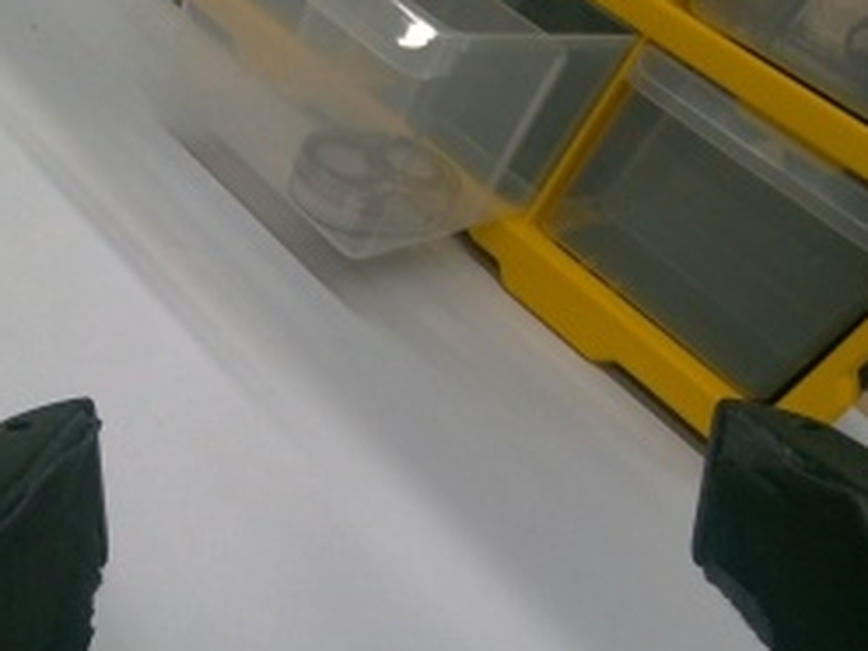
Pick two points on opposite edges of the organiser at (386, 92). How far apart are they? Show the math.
Actual size ≈ 14.3 cm
Edges: (194, 113), (579, 113)
Size in the image = 579 − 194 = 385 px
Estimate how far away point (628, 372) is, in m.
0.315
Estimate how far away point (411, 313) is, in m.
0.284
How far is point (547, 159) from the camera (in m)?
0.294
